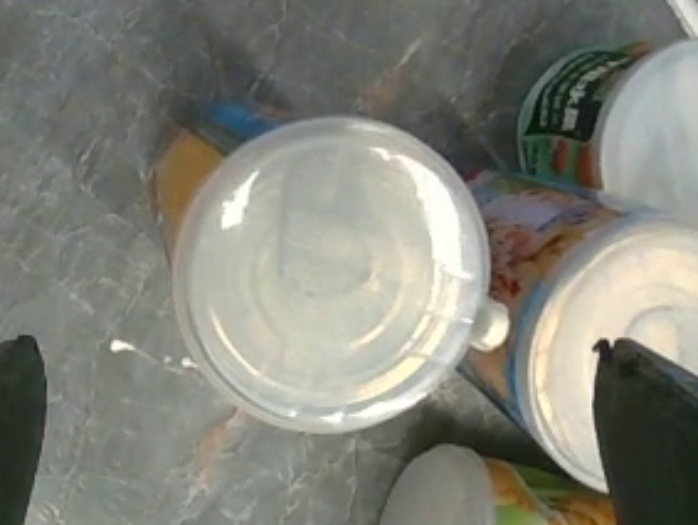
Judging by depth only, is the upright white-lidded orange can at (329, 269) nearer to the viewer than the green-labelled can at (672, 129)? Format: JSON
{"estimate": true}
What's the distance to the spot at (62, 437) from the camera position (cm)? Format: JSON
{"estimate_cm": 33.3}
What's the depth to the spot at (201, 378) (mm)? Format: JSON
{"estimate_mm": 341}
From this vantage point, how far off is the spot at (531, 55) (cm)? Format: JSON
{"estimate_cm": 34.7}
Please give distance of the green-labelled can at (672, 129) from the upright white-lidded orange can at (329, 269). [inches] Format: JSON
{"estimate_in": 5.6}
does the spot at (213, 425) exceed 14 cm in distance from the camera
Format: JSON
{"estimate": true}
